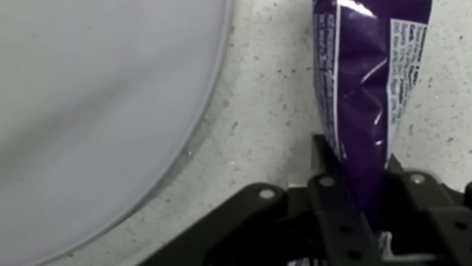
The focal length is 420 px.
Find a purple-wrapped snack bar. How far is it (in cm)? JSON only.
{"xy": [360, 45], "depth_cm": 12.6}
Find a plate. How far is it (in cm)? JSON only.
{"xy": [70, 29], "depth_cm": 16.5}
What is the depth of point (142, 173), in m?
0.18
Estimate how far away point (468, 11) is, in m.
0.18
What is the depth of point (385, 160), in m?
0.13
